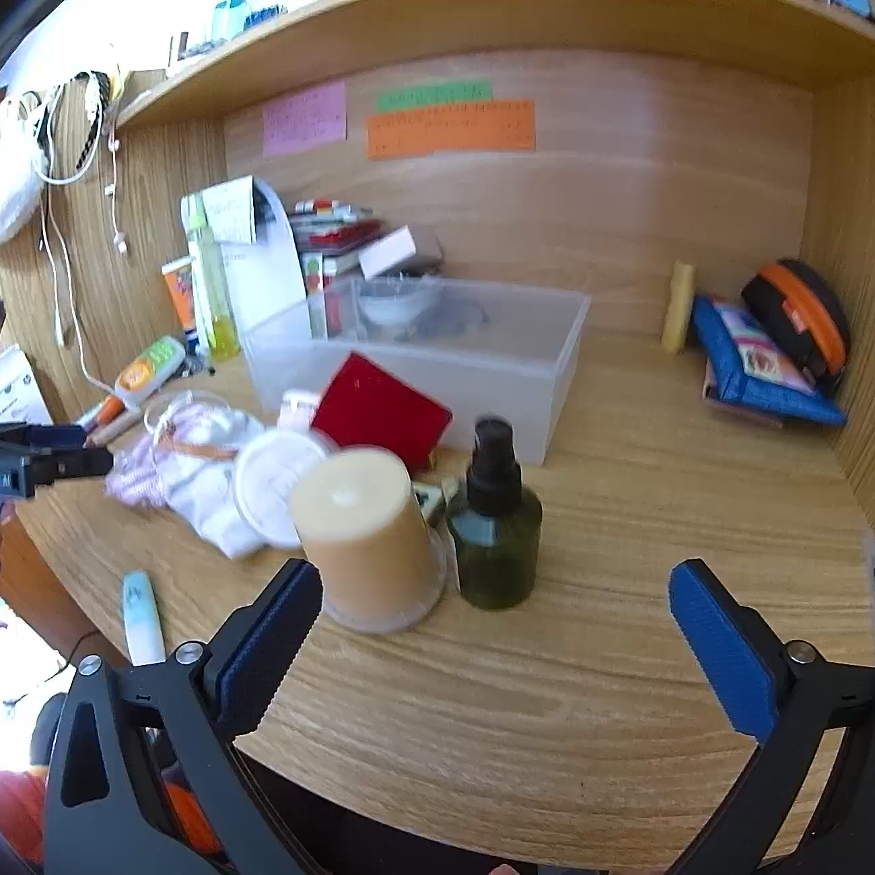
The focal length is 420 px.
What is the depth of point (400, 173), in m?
0.418
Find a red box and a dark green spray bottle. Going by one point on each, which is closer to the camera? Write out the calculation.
Red box: pixel (381, 411), depth ≈ 24.6 cm
Dark green spray bottle: pixel (495, 526), depth ≈ 16.3 cm
Compare the depths: 16.3 < 24.6
Answer: dark green spray bottle
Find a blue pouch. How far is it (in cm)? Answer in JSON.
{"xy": [758, 364], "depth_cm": 28.2}
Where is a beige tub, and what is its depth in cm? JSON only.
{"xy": [367, 532], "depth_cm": 14.5}
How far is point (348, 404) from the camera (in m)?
0.237
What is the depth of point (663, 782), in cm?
11.5
